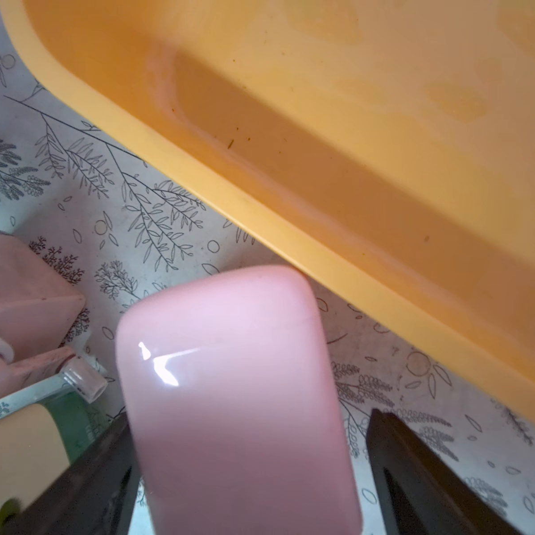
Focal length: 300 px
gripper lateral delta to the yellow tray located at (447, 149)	right by 8.9 cm
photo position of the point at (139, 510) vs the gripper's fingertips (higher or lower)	lower
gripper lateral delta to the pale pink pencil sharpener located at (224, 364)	left by 0.7 cm
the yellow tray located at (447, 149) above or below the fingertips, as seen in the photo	above
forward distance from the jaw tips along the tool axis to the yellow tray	8.5 cm
